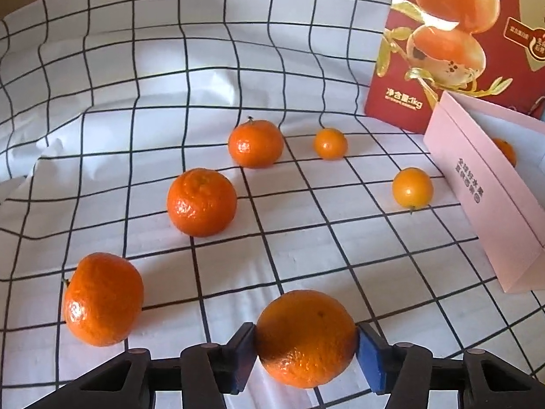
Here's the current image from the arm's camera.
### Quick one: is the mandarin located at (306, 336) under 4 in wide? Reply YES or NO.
YES

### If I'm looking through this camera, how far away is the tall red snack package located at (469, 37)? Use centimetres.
24.4 cm

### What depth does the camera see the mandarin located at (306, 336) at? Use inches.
4.9 in

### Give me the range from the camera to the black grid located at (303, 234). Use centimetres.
22.1 cm

